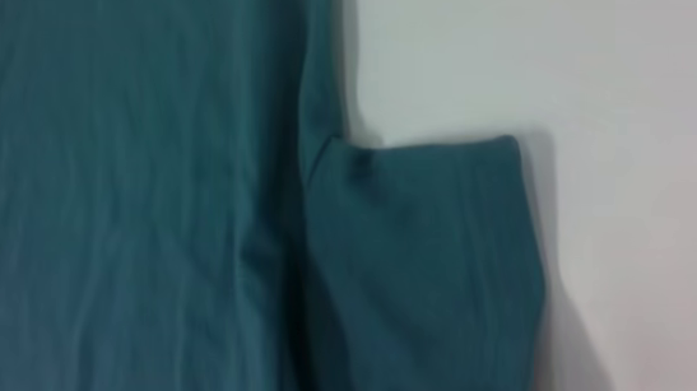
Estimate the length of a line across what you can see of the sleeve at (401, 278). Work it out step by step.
True size ≈ 8.8 cm
Edge pixels: (306, 278), (542, 278)
Apparent size = 542 - 306 = 236 px
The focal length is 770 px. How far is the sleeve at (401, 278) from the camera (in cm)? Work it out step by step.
Depth = focal length · true size / apparent size = 770 · 8.8 / 236 = 28.7 cm
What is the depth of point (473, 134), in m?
0.279
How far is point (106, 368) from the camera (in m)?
0.342
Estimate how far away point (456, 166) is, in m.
0.276
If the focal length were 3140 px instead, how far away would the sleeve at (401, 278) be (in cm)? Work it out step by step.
Depth = focal length · true size / apparent size = 3140 · 8.8 / 236 = 117.1 cm
